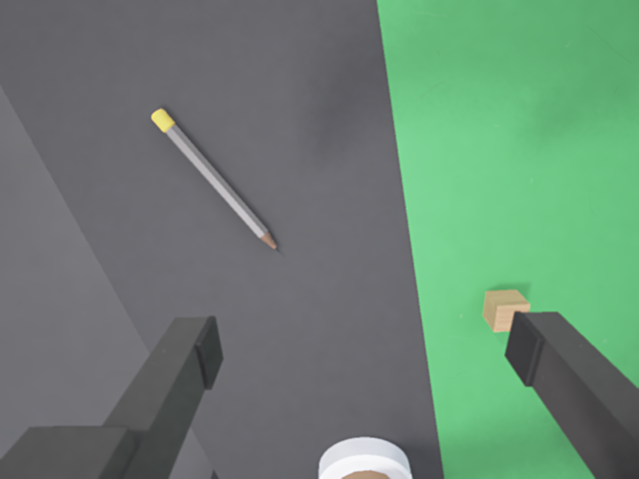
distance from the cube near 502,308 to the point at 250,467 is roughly 11.5 in
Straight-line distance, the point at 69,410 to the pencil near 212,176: 66.5 in.
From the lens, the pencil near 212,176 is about 8.8 in away.
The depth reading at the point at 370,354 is 11.3 in.
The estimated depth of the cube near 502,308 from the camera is 9.5 in.
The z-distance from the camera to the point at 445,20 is 7.6 in.
